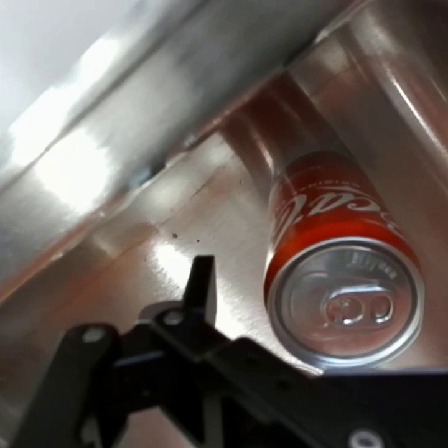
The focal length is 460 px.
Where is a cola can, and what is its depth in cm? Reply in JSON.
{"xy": [343, 280], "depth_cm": 15.2}
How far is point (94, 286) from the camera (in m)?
0.27
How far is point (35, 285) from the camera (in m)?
0.27
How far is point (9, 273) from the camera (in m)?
0.14
